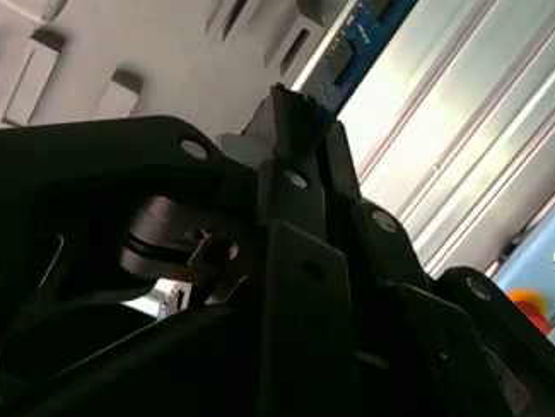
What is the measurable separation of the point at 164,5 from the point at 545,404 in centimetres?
29.5

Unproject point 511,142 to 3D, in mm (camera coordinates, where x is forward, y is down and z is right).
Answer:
(411, -40, 140)

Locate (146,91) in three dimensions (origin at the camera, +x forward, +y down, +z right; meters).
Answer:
(0.375, -0.066, -0.074)

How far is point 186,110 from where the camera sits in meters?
0.382

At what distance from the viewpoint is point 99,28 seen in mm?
354

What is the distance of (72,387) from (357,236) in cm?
6.9

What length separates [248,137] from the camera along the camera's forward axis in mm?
152

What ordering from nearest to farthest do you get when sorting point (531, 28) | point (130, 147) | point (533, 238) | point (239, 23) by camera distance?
1. point (130, 147)
2. point (239, 23)
3. point (531, 28)
4. point (533, 238)

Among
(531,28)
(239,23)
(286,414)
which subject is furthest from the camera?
(531,28)

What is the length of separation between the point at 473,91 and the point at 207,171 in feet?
1.014

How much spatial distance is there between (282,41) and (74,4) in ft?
0.365

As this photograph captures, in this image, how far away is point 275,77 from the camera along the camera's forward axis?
37.4 centimetres

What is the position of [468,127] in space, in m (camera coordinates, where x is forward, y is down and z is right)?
(0.404, -0.048, 0.113)

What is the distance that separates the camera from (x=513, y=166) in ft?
1.377

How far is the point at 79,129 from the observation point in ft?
0.351

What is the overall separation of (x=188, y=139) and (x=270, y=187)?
0.017 m

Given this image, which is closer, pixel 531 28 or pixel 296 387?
pixel 296 387

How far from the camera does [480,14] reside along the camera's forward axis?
14.45 inches

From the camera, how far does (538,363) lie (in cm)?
11.5

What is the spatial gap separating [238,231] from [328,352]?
3.7 centimetres

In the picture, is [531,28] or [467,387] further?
[531,28]

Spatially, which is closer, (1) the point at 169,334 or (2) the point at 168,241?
(1) the point at 169,334

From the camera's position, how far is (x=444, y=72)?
1.260 feet
